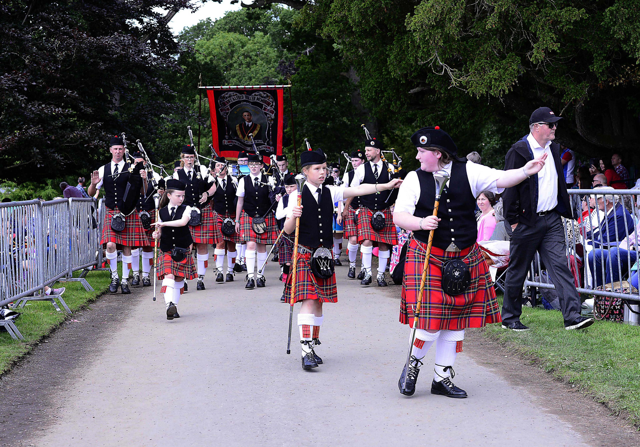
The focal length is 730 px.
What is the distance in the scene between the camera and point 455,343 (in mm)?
4809

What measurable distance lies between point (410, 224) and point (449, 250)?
0.31 meters

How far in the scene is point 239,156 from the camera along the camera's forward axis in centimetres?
1381

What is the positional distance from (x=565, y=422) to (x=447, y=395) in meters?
0.83

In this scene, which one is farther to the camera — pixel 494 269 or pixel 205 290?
pixel 205 290

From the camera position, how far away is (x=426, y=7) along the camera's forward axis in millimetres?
11141

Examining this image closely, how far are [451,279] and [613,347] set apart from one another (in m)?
1.91

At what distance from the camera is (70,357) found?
244 inches

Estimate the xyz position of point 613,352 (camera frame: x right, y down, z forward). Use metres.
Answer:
(2.19, 0.97, 5.48)

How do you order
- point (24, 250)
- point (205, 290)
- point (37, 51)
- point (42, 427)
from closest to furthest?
1. point (42, 427)
2. point (24, 250)
3. point (205, 290)
4. point (37, 51)

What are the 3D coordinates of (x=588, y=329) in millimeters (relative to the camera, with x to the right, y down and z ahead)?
(2353, 927, 6414)

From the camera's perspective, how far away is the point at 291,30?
26.1m

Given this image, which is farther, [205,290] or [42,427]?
[205,290]

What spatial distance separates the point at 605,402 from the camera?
14.5ft

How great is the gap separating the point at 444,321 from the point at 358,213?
21.0ft

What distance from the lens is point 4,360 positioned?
575cm

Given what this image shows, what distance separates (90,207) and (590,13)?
823 centimetres

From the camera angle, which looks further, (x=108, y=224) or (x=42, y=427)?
(x=108, y=224)

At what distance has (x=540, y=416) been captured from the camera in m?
4.27

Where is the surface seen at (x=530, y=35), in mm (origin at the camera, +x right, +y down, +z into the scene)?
(3273, -2926, 11398)

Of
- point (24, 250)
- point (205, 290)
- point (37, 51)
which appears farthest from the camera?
point (37, 51)

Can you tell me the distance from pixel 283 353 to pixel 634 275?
3.35 metres

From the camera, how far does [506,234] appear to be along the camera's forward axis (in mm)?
8594
